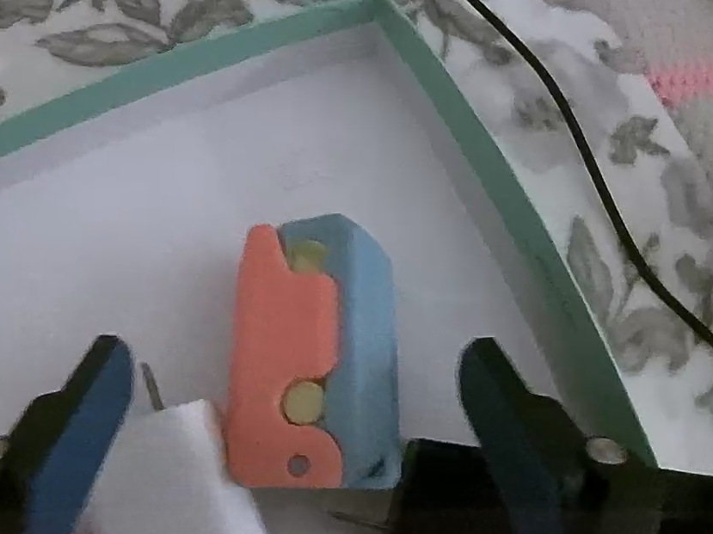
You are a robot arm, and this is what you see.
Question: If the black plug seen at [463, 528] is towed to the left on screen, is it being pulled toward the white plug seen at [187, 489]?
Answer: yes

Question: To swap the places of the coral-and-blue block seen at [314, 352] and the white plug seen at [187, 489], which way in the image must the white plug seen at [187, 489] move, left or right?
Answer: right

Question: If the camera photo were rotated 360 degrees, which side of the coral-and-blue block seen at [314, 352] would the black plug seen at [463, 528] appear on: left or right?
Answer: right

